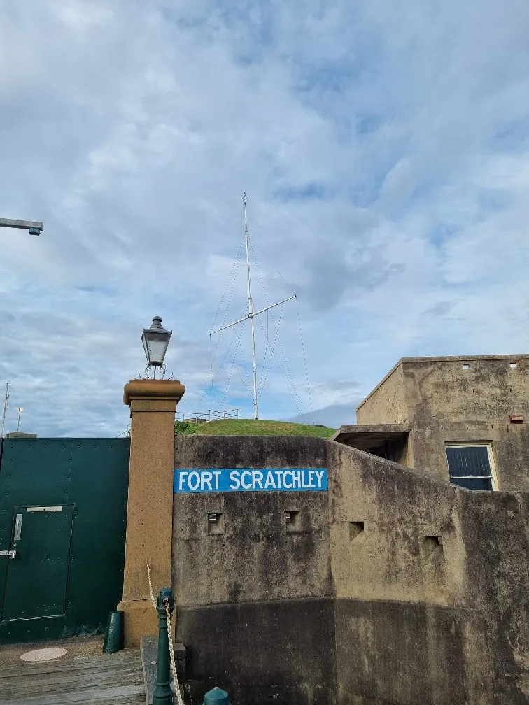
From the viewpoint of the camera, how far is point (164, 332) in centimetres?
784

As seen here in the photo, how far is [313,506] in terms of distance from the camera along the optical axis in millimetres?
8453

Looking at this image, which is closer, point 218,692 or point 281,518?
point 218,692

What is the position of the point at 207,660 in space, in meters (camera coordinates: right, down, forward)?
(-0.85, 4.62, 7.36)

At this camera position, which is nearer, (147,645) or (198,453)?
(147,645)

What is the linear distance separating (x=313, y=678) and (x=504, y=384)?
775cm

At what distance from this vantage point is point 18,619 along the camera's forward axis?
23.2 feet

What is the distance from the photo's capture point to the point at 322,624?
317 inches

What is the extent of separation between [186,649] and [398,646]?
3303mm

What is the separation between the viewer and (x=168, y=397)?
25.3 ft

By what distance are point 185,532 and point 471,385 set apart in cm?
768

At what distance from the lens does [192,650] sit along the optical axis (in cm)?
731

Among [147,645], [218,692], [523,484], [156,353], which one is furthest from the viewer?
[523,484]

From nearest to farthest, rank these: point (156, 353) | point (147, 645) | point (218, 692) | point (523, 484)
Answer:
point (218, 692)
point (147, 645)
point (156, 353)
point (523, 484)

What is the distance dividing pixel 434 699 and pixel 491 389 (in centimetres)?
679

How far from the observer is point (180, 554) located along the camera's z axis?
7.52 metres

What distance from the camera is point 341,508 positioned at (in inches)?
335

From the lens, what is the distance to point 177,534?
24.8 ft

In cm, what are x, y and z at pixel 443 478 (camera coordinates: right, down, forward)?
(409, 286, 1119)

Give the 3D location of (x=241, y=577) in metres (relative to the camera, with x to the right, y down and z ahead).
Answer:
(-0.36, 3.56, 7.77)

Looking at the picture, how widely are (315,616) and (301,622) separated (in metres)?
0.26

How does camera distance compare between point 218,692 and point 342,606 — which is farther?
point 342,606

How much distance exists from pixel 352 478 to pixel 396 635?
8.11 ft
